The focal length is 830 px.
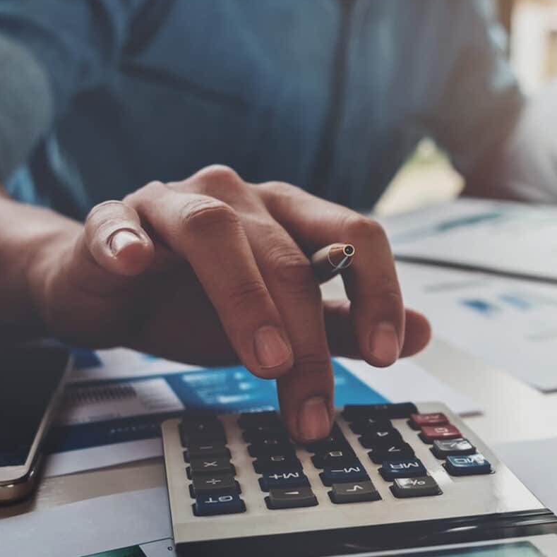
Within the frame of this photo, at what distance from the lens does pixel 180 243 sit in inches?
14.7

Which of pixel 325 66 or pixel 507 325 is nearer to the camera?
pixel 507 325

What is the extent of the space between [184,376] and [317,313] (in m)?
0.11

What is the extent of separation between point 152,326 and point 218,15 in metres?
0.57

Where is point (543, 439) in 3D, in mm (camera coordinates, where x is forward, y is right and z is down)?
(384, 122, 74)

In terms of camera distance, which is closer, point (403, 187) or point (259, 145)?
point (259, 145)

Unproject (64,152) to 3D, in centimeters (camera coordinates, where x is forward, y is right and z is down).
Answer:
(97, -25, -15)

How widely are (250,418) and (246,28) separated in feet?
2.25

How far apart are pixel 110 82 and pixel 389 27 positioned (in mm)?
410

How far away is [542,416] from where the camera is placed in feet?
1.35

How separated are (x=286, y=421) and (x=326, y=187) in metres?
0.79

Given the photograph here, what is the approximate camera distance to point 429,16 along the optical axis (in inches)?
46.8

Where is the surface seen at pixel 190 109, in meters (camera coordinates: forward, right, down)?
(0.97, -0.10, -0.20)

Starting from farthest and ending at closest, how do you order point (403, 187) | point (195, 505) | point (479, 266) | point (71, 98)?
point (403, 187)
point (71, 98)
point (479, 266)
point (195, 505)

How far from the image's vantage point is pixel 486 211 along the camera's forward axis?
37.8 inches

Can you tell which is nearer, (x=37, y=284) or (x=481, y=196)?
(x=37, y=284)

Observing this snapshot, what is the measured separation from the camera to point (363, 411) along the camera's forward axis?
1.21 ft

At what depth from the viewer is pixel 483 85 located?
119 centimetres

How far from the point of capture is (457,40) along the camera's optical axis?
1.24m

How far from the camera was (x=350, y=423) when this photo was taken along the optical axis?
0.36 m

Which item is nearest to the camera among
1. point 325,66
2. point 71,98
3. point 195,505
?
point 195,505

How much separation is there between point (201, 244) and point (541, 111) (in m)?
0.91

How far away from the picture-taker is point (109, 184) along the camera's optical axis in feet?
3.22
